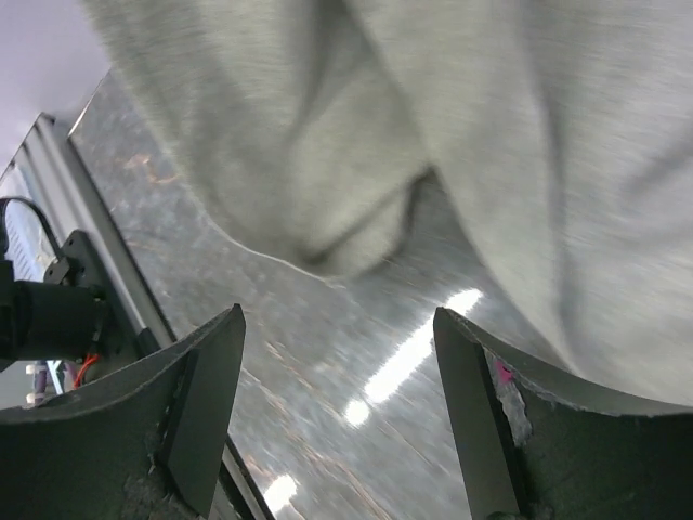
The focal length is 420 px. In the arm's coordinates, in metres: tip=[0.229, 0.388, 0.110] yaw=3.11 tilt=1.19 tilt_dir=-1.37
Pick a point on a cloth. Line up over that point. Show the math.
Cloth: pixel (598, 181)
Where the gripper would land: (425, 338)
Gap right in the picture: about 0.091 m
Gap up in the picture: about 0.068 m
Picture right, in the arm's axes = (cos(yaw), sin(yaw)) = (cos(3.11), sin(3.11)) = (-1.000, 0.032)
Picture up, in the arm's axes = (-sin(yaw), cos(yaw)) = (-0.032, -1.000)
Move = gap right * picture right + gap up * picture up = 0.091 * (-1.000, 0.032) + 0.068 * (-0.032, -1.000) = (-0.093, -0.065) m
Goal = tip + move = (0.229, 0.388) + (-0.093, -0.065) = (0.136, 0.323) m
Length of the move = sqrt((-0.093)^2 + (-0.065)^2) = 0.113 m
Lined up to begin with (within 0.02 m)? 0.113 >= 0.02, so no
